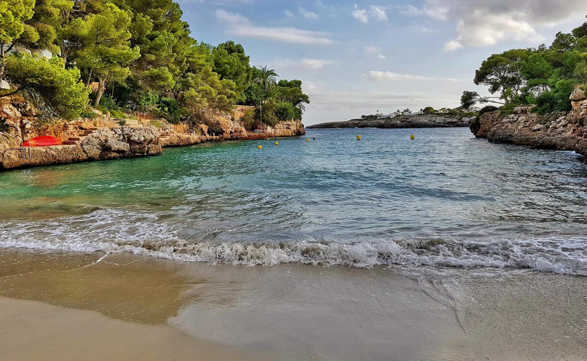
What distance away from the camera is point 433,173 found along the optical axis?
44.2 ft

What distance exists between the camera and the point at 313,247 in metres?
4.64

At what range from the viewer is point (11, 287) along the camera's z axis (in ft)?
11.6

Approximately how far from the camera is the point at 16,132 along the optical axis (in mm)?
16297

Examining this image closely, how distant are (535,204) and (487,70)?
160 ft

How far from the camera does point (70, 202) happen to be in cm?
816

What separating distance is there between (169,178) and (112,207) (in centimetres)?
477

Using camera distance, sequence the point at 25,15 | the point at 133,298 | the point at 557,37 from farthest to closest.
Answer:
the point at 557,37 → the point at 25,15 → the point at 133,298

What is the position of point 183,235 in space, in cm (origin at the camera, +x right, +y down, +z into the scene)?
(-205, 102, 561)

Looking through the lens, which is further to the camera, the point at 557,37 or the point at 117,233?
the point at 557,37

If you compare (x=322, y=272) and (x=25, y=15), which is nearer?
(x=322, y=272)

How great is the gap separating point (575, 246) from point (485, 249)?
137 centimetres

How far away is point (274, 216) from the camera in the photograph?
6.88 m

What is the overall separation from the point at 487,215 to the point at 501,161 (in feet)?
42.5

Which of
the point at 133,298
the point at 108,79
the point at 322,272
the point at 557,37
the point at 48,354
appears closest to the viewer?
the point at 48,354

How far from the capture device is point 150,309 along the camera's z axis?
301 cm

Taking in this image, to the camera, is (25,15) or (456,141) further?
(456,141)

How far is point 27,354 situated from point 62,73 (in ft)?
50.3

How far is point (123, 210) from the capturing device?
7.31m

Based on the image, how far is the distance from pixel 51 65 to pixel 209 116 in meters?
28.1

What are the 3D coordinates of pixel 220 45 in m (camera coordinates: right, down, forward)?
(-13.47, -24.74, 55.25)

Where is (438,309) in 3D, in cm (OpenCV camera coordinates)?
(144, 129, 299)

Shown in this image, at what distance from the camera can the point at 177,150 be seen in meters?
28.0
